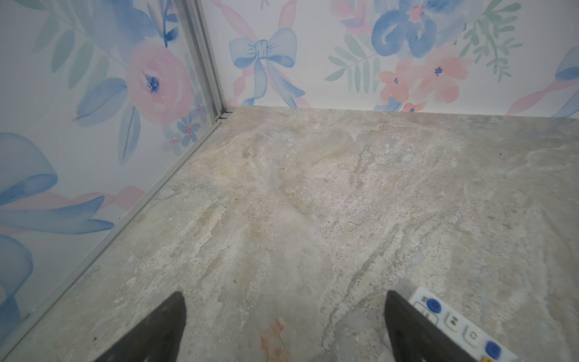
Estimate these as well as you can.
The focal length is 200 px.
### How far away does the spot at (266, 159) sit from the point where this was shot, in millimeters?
About 311 mm.

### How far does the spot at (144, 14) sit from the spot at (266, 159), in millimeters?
About 283 mm.

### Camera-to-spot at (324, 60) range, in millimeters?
About 396 mm.

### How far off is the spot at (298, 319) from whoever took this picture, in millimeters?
About 159 mm.

